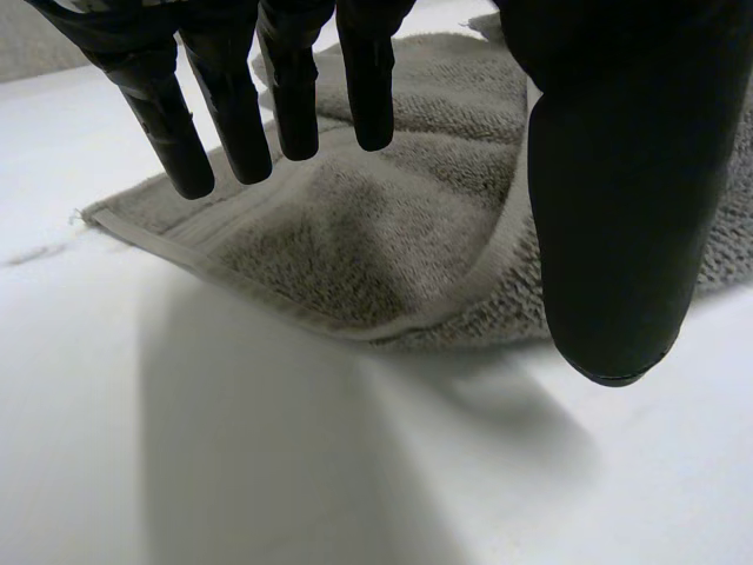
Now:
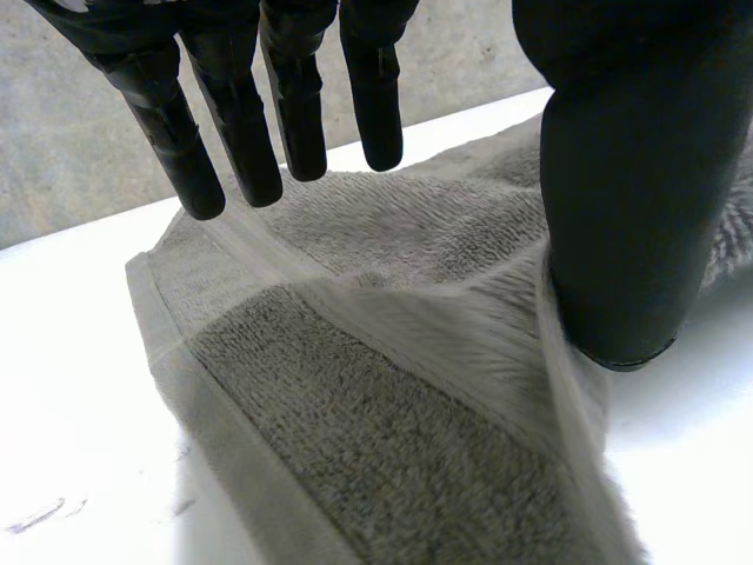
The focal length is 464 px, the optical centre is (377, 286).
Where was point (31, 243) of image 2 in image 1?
out of view
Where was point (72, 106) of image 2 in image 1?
out of view
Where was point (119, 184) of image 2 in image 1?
[23, 46]
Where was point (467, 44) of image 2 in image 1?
out of view
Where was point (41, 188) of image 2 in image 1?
out of view
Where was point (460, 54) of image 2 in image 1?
out of view
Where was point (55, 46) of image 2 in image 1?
out of view
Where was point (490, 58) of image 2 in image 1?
out of view
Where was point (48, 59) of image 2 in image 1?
out of view
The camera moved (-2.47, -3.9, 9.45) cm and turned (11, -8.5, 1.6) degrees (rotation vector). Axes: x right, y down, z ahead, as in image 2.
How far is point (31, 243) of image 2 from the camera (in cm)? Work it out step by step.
Match in image 1: out of view, so can't triangulate
Estimated depth ~ 59.0 cm
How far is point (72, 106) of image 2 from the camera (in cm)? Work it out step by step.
Match in image 1: out of view, so can't triangulate
Estimated depth ~ 58.2 cm
